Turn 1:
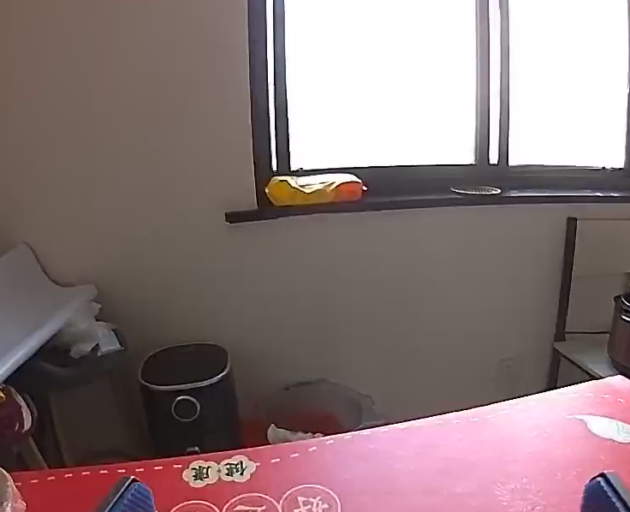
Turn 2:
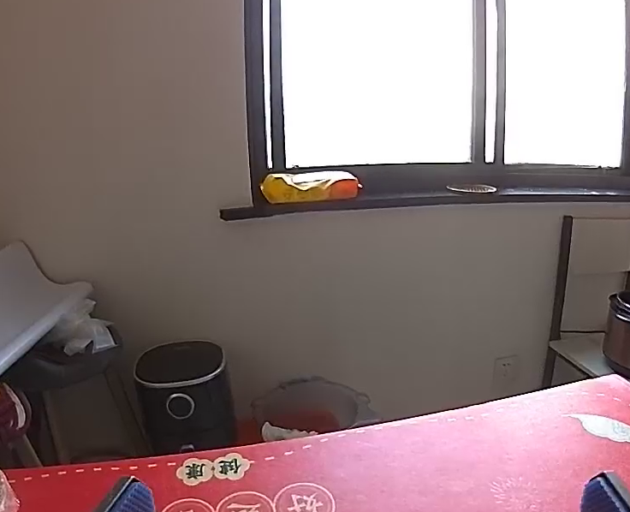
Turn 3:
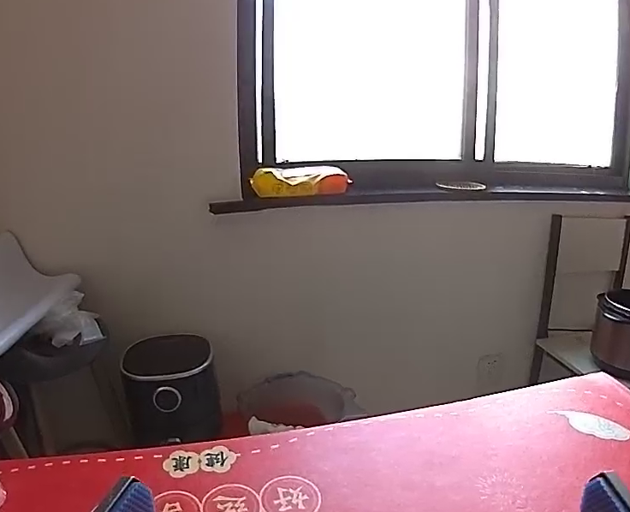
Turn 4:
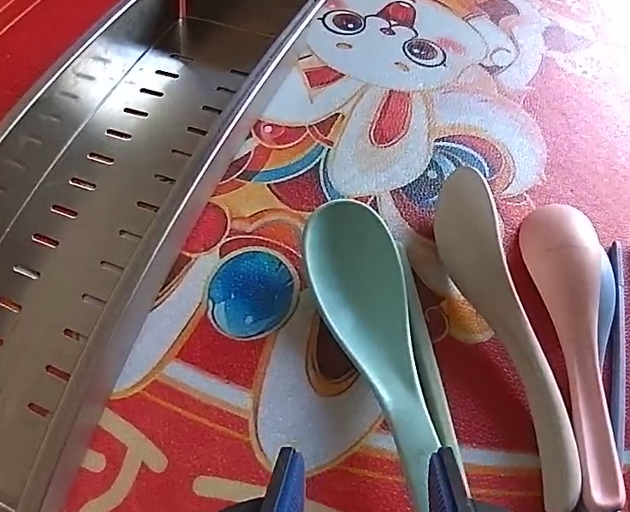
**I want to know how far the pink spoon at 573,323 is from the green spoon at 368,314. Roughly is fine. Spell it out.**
nine centimetres

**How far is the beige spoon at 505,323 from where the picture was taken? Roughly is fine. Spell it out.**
nineteen centimetres

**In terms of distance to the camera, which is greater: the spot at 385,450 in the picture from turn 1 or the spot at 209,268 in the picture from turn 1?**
the spot at 209,268 in the picture from turn 1

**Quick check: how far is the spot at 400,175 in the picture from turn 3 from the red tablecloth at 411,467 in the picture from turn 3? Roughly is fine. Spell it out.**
one hundred three centimetres

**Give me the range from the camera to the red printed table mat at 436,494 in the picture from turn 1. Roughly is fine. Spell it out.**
fifty-nine centimetres

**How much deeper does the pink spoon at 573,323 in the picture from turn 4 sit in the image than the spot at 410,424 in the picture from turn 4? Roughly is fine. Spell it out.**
three centimetres

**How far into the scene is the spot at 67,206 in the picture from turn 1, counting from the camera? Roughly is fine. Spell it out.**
one hundred twenty-five centimetres

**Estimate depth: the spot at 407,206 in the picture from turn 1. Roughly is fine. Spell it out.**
one hundred forty centimetres

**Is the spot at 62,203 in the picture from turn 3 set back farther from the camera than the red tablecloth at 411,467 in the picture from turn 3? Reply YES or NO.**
YES

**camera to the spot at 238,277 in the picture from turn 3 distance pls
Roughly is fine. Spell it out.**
one hundred thirty-eight centimetres

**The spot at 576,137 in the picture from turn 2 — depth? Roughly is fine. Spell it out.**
one hundred sixty-five centimetres

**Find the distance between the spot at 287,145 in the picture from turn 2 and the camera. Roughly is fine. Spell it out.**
one hundred forty-five centimetres

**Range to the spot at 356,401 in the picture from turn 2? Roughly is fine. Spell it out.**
one hundred thirty-nine centimetres

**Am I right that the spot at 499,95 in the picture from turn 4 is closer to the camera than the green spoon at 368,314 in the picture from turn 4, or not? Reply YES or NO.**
NO

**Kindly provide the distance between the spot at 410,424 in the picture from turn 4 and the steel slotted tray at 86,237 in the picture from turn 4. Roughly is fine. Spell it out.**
fifteen centimetres

